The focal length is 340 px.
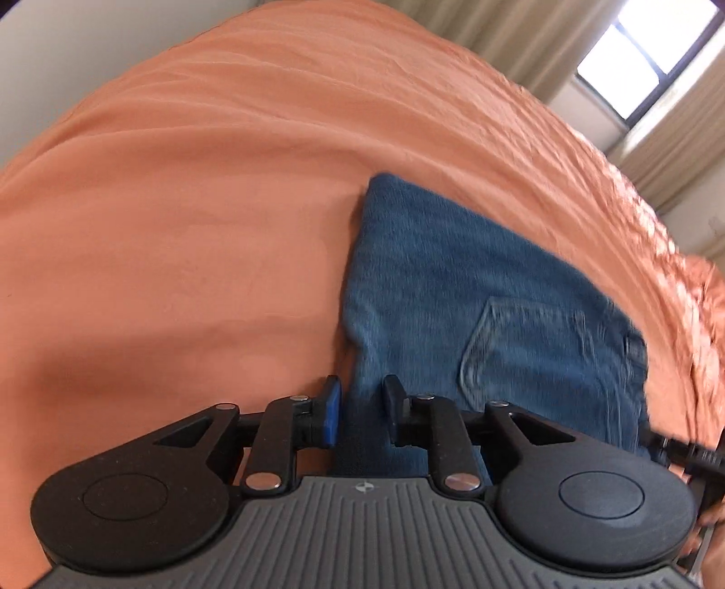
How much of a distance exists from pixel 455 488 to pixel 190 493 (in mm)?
52

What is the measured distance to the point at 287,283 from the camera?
17.5 centimetres

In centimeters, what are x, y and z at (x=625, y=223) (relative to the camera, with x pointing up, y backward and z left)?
(18.8, -62.2, -62.1)

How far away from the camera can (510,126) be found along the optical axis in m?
0.507

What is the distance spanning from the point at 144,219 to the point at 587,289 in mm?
351

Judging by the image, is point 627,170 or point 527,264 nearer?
point 527,264

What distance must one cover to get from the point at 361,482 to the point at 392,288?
5.31 inches

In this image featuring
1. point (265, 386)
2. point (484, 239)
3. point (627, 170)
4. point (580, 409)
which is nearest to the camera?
point (265, 386)

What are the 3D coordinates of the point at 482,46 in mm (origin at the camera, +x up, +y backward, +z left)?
(1202, -1188, -542)

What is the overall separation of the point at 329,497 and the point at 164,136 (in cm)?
24.2

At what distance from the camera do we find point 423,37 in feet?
2.066

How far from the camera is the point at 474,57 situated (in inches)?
29.63

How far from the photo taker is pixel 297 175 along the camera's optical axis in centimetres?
21.5

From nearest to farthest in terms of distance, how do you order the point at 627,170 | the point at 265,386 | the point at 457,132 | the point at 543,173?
the point at 265,386 < the point at 457,132 < the point at 543,173 < the point at 627,170

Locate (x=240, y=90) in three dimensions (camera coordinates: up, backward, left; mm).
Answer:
(190, -245, 115)

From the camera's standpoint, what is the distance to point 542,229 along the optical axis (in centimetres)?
34.7

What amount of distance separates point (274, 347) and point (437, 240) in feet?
0.417

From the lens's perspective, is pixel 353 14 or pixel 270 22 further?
pixel 353 14

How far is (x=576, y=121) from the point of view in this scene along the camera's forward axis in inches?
57.34

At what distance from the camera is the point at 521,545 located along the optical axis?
0.136 feet

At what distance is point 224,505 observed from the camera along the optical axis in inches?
1.96

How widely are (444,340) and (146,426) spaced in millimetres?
156

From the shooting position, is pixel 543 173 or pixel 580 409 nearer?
pixel 580 409
